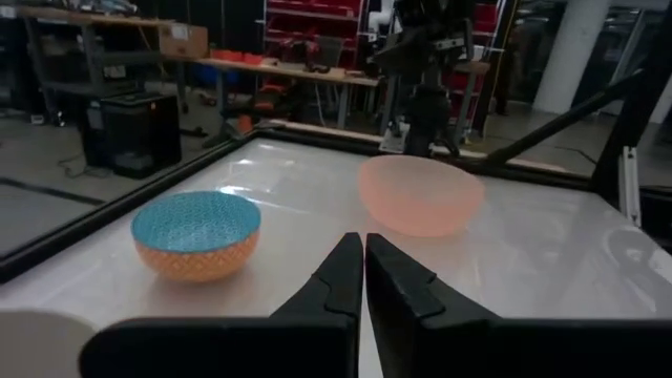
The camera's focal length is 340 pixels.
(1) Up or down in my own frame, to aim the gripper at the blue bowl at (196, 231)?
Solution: down
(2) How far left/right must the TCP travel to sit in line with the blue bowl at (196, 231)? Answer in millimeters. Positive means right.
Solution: -173
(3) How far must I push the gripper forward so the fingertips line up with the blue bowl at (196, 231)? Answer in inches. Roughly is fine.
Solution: 10
